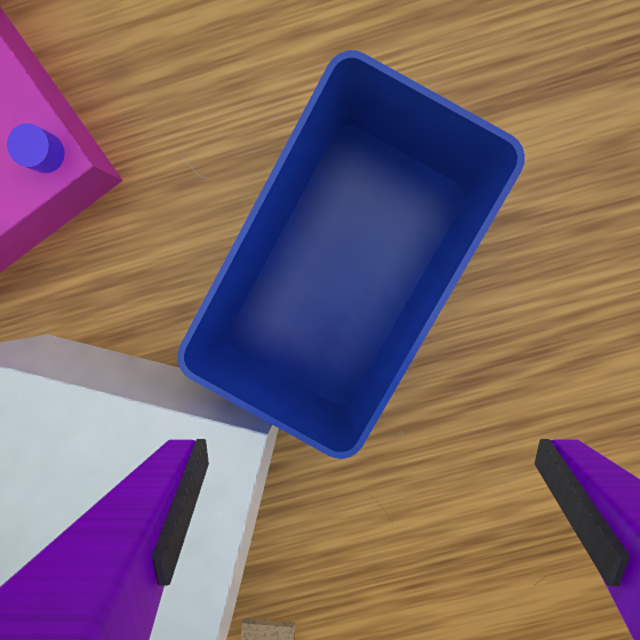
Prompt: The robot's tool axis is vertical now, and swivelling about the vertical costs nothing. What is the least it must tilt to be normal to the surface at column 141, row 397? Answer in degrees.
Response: around 88 degrees

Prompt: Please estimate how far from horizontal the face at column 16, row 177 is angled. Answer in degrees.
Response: around 0 degrees

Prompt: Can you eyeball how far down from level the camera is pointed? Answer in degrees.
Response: around 85 degrees

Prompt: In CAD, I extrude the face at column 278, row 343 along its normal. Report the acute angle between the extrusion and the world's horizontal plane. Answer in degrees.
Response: around 90 degrees

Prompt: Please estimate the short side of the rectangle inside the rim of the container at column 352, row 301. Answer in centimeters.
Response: around 6.9 cm

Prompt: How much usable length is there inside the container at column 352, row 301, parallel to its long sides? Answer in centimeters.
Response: around 12.0 cm

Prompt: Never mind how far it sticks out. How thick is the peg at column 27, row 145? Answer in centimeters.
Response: around 1.7 cm

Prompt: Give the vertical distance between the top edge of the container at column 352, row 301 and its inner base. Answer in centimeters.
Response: around 6.6 cm

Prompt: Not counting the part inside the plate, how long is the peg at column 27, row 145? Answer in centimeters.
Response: around 1.1 cm

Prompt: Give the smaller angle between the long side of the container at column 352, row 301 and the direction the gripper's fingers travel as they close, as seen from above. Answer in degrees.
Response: around 61 degrees

